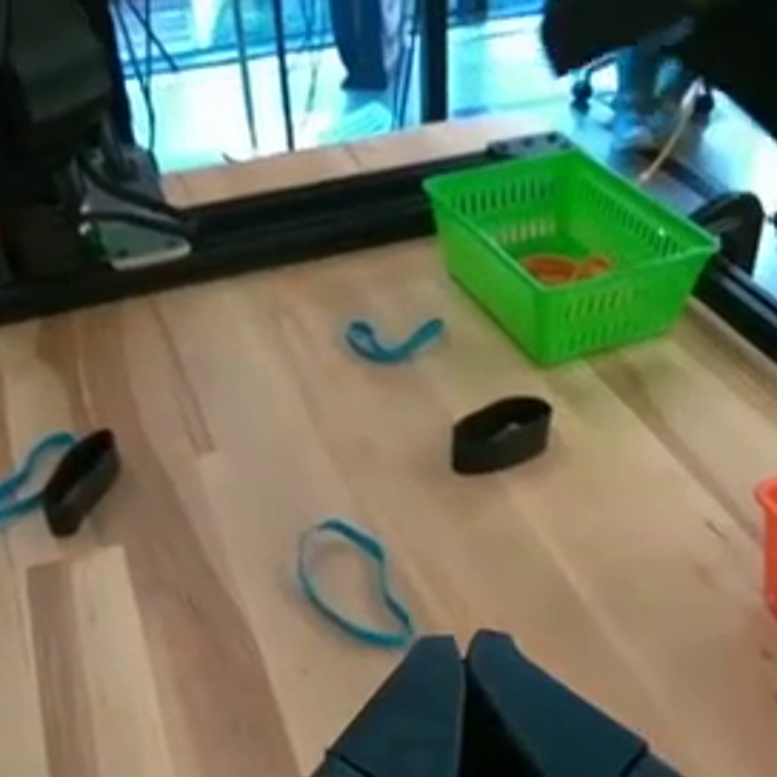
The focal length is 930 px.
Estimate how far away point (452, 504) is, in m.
0.439
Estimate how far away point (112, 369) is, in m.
0.532
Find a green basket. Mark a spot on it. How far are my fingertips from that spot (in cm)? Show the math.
Where the fingertips would meet: pixel (471, 671), depth ~ 10.9 cm
Green basket: pixel (538, 204), depth ~ 60.4 cm
Forward = object depth - fingertip depth = 60.4 - 10.9 = 49.5 cm
Right of the fingertips ~ 9.2 cm
Down from the fingertips ~ -22.0 cm
Straight-line distance = sqrt(forward**2 + right**2 + down**2) = sqrt(49.5**2 + 9.2**2 + (-22.0)**2) = 54.9 cm
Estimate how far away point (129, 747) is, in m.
0.349
